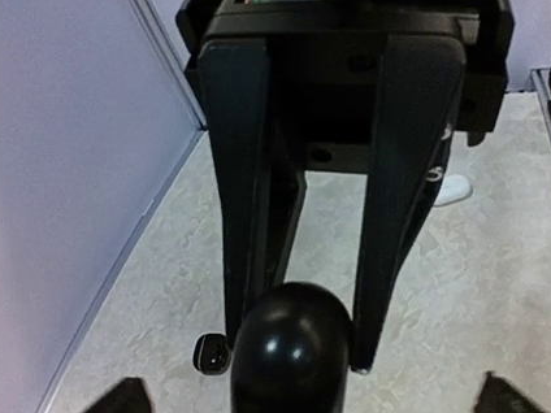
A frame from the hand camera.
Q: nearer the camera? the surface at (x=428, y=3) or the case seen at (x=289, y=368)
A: Should be the case seen at (x=289, y=368).
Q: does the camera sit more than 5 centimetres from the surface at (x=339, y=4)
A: Yes
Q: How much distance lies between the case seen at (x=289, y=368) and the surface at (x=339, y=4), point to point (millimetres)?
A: Best guess: 92 millimetres.
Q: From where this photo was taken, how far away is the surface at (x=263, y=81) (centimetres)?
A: 10.7 centimetres from the camera.
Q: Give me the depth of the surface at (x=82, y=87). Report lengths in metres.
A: I'd say 0.726 metres.
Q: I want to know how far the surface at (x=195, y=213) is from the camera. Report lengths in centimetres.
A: About 78.0 centimetres from the camera.
